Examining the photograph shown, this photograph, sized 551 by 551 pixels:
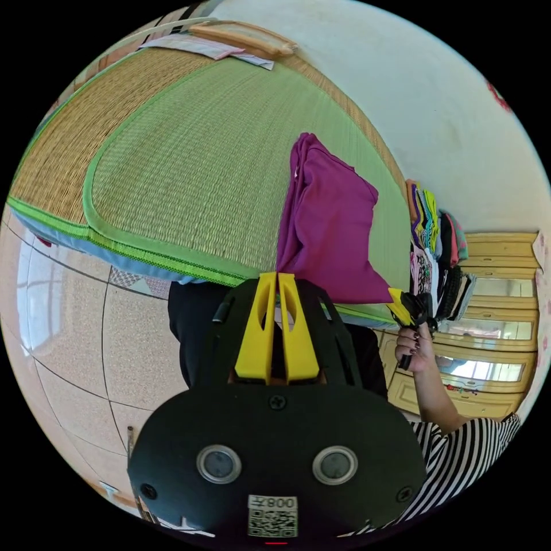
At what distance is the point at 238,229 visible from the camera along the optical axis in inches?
9.16

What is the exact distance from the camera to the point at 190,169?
0.617 ft

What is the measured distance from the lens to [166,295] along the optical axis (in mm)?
679

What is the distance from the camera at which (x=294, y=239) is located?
274 mm

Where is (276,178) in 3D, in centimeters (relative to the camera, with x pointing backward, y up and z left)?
(-27.6, 19.9, 0.5)

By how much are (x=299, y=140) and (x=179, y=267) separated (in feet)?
1.26

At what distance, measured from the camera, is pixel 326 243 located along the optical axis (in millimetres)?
316

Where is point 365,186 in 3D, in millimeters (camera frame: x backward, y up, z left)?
(-407, 295, -270)

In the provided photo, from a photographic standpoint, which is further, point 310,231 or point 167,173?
point 310,231

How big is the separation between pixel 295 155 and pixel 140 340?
1.01 m

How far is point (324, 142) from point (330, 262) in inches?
15.15

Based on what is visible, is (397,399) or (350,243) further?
(397,399)

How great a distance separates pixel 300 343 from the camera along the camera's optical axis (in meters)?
0.07

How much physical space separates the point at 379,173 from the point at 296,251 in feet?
2.49

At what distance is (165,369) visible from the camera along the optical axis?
2.230 feet

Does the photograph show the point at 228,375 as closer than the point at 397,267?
Yes

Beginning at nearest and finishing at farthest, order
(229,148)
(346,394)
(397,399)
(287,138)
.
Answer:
1. (346,394)
2. (229,148)
3. (287,138)
4. (397,399)

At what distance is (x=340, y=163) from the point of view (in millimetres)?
351

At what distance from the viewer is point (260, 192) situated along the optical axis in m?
0.26

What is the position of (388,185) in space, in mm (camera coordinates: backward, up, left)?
(-672, 529, -611)

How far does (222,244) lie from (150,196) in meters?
0.13

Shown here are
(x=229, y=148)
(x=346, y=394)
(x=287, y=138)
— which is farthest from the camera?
(x=287, y=138)

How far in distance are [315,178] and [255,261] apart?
0.23m
